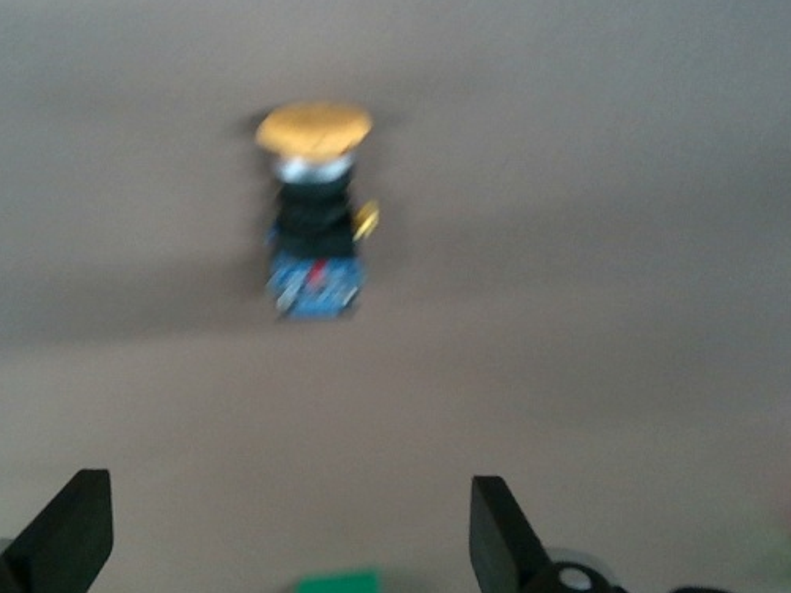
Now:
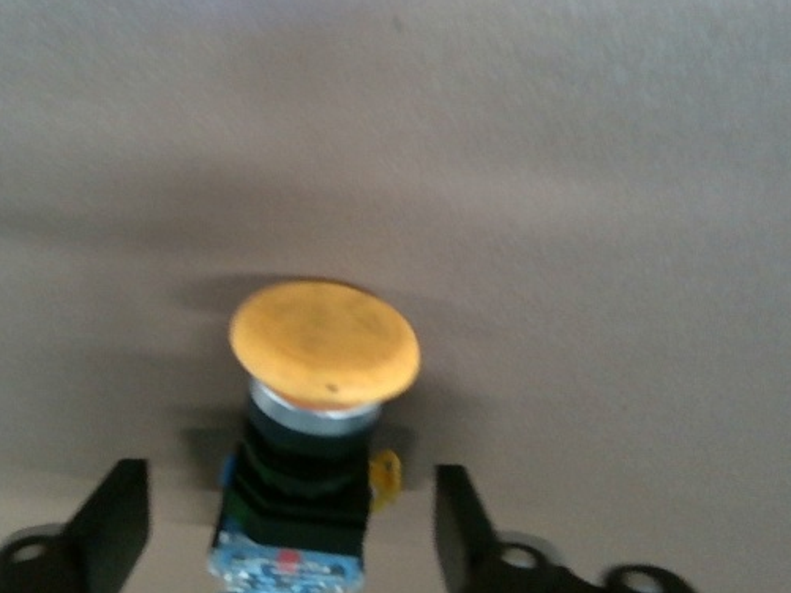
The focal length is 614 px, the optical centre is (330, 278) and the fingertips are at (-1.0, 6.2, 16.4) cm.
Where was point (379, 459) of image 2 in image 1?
[363, 211]
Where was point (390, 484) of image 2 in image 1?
[372, 225]
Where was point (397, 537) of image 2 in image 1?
[385, 276]
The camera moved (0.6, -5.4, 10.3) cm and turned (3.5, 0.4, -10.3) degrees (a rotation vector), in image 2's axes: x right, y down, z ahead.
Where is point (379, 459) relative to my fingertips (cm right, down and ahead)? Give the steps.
Same point in image 1: (363, 211)
Lens distortion: small
With the camera's turn undone = (363, 211) rotated by (-3.5, -0.4, 10.3) degrees = (367, 255)
Shift in y = 255 - 459 = -204 px
Pixels from centre = 255 - 278 = -23 px
Depth = (focal length * move down - pixels from centre * move ahead) / shift = (614 * (-5.4) - (-23) * 10.3) / (-204) = (-3315.6 - (-236.9)) / (-204) = -3078.7 / (-204) = 15.1 cm
Right of the camera = (x - centre x) * depth / focal length = (379 - 330) * 15.1 / 614 = 1.2 cm
Down from the camera = (y - centre y) * depth / focal length = (459 - 278) * 15.1 / 614 = 4.5 cm
From the fingertips = (right, down, depth) - fingertips = (1.2, 4.5, 15.1) - (-1.0, 6.2, 16.4) = (2.2, -1.7, -1.3) cm
Would closing now pinch that exact spot? maybe
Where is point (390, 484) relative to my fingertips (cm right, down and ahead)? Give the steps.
Same point in image 1: (372, 225)
Lens distortion: small
With the camera's turn undone = (372, 225) rotated by (-3.5, -0.4, 10.3) degrees = (373, 270)
Shift in y = 270 - 484 = -214 px
Pixels from centre = 270 - 278 = -8 px
Depth = (focal length * move down - pixels from centre * move ahead) / shift = (614 * (-5.4) - (-8) * 10.3) / (-214) = (-3315.6 - (-82.4)) / (-214) = -3233.2 / (-214) = 15.1 cm
Right of the camera = (x - centre x) * depth / focal length = (390 - 330) * 15.1 / 614 = 1.5 cm
Down from the camera = (y - centre y) * depth / focal length = (484 - 278) * 15.1 / 614 = 5.1 cm
From the fingertips = (right, down, depth) - fingertips = (1.5, 5.1, 15.1) - (-1.0, 6.2, 16.4) = (2.5, -1.1, -1.3) cm
Would closing now pinch that exact spot? maybe
